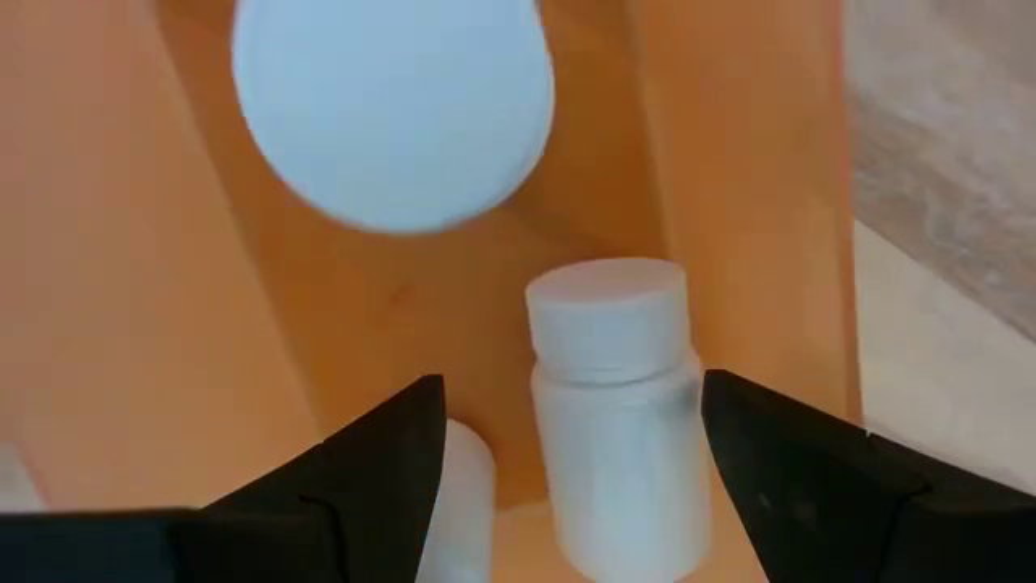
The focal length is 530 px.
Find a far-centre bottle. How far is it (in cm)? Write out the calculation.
Location: (617, 373)
Endpoints: (540, 427), (700, 416)
Size in the image = √((700 − 540)² + (427 − 416)²) = 160 px
Actual size ≈ 3.2 cm
Distance from the camera = focal length × actual size / size in the image = 530 × 3.2 / 160 = 10.6 cm
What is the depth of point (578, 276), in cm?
11.5
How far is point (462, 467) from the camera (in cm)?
13.0
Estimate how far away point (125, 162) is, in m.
0.12
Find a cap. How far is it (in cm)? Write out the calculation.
Location: (609, 326)
Endpoints: (532, 327), (687, 314)
Size in the image = √((687 − 532)² + (327 − 314)²) = 156 px
Actual size ≈ 3.1 cm
Distance from the camera = focal length × actual size / size in the image = 530 × 3.1 / 156 = 10.5 cm
